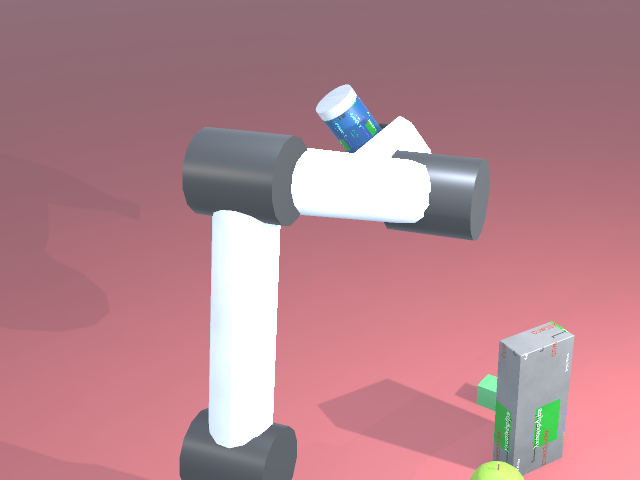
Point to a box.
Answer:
(532, 397)

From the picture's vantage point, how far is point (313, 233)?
179.1 cm

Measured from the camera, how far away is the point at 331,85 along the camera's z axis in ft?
8.97

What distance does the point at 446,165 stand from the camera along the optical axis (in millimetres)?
992

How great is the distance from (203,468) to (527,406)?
16.02 inches

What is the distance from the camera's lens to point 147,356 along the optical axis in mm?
1413

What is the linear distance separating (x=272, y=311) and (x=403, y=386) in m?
0.42

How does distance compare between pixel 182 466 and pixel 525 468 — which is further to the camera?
pixel 525 468

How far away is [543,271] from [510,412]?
57.6 cm

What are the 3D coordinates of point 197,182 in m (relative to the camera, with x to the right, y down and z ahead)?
(-0.130, -0.061, 0.907)

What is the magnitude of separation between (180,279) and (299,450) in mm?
556

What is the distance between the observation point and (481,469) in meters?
1.05

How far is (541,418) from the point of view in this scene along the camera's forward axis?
1.09 m

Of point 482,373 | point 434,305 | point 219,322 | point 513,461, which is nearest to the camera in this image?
point 219,322

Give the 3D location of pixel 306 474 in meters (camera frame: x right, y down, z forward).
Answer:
(-0.018, 0.314, 1.144)

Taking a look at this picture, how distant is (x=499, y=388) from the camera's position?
1.09m

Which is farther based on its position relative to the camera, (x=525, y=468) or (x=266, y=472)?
(x=525, y=468)

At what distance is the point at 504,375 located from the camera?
1069 millimetres
